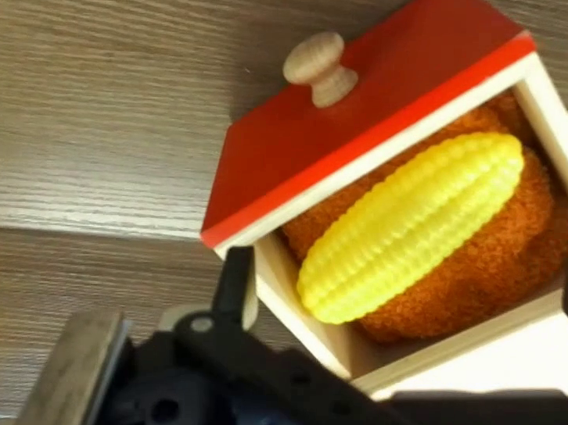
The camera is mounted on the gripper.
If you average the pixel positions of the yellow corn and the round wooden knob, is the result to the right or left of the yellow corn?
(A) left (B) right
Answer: A
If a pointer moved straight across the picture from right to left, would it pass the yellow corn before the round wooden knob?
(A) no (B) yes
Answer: B
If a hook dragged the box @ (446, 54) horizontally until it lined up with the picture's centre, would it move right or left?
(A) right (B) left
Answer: B
